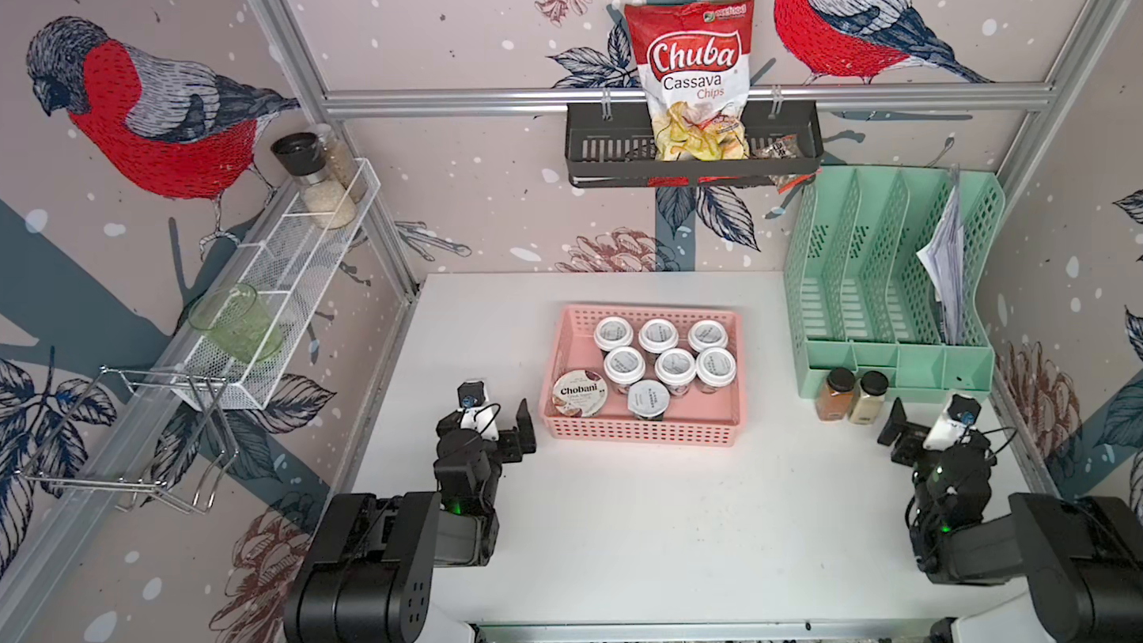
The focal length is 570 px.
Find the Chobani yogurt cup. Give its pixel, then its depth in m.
(580, 393), 0.994 m
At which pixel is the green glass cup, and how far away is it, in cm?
(234, 315), 70.3 cm
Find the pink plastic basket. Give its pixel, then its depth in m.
(622, 373), 0.997 m
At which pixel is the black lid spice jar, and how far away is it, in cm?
(303, 153), 79.6 cm
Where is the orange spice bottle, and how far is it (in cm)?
(829, 406), 97.7 cm
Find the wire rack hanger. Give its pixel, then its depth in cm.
(167, 436), 68.5 cm
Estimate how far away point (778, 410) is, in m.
1.031
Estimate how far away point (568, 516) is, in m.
0.904
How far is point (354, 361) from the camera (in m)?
1.162
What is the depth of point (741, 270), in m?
1.266
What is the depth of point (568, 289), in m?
1.254
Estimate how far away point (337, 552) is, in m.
0.476
